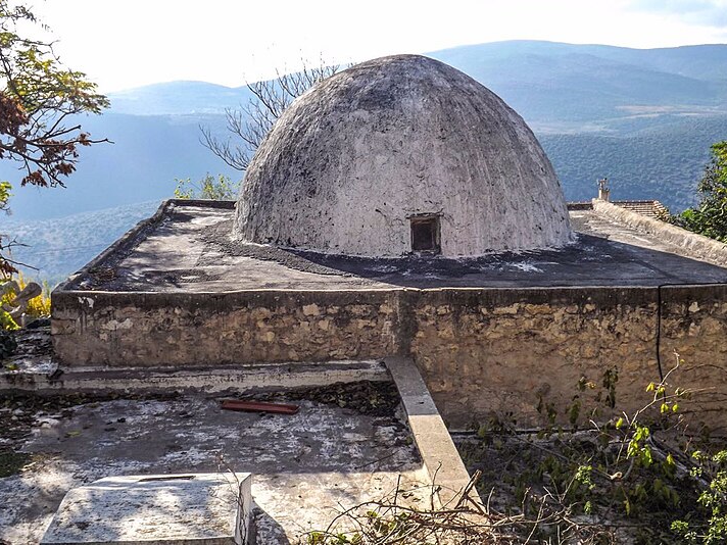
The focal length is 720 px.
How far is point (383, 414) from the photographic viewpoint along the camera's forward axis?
6.55 m

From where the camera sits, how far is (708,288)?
782 cm

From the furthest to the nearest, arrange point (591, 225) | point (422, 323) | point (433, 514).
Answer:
point (591, 225) > point (422, 323) > point (433, 514)

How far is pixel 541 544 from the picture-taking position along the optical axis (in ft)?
17.5

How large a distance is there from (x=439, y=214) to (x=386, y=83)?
2.23 meters

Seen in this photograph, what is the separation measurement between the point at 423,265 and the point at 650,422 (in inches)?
133

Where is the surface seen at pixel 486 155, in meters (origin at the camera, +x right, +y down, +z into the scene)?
(1.68, -1.60, 9.88)

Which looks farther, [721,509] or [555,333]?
[555,333]

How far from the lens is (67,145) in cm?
1084

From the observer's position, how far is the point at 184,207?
14.7 metres

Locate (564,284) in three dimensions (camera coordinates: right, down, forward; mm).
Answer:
(2299, 134, 8291)

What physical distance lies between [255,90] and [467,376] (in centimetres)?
2718

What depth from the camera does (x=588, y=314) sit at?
771cm

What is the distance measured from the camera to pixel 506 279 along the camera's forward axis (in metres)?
8.61

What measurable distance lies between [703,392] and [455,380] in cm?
287

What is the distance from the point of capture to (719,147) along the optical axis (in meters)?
17.7

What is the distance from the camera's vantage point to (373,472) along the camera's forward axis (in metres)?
5.53

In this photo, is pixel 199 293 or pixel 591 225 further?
pixel 591 225

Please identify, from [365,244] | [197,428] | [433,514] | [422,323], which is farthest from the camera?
[365,244]

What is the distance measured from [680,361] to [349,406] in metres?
3.66

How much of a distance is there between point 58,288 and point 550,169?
7164mm

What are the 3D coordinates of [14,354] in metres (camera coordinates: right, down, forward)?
(-3.79, 0.89, 7.78)
